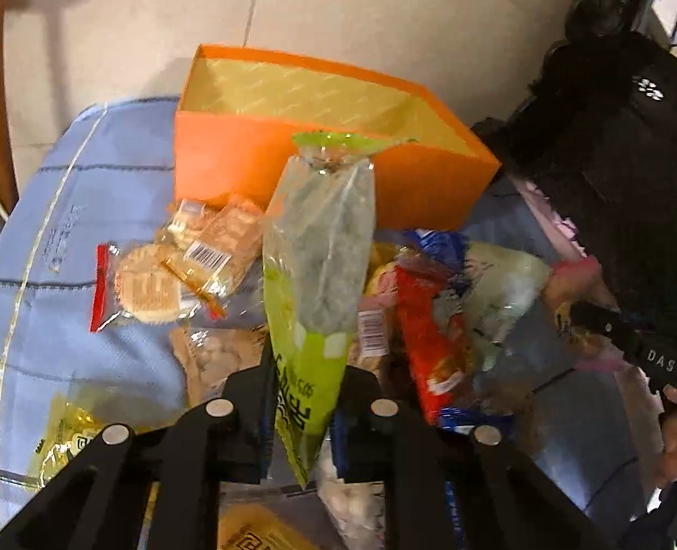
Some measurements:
Query: If you measured from the camera, how much farther would the spot at (378, 126) be than the blue tablecloth located at (86, 229), in inches? Use a full sentence.
Result: The additional distance from the camera to the spot at (378, 126), beyond the blue tablecloth located at (86, 229), is 9.8 inches.
Query: What distance is the single orange box located at (250, 158) from the camera at, in inches? Use a full sentence.
Result: Seen from the camera, the single orange box located at (250, 158) lies at a depth of 10.1 inches.
Query: Which one is more in the foreground, the spot at (306, 386) or the spot at (50, 202)? Use a full sentence.
Result: Of the spot at (306, 386) and the spot at (50, 202), the shallower in depth is the spot at (306, 386).
Query: Where along the depth axis is the spot at (194, 262), counting from the camera, in inches? Use a full sentence.
Result: The estimated depth of the spot at (194, 262) from the camera is 8.6 inches.
Query: The spot at (86, 38) is how far from the camera, in inches? Use a full sentence.
Result: The z-distance from the camera to the spot at (86, 38) is 11.5 inches.
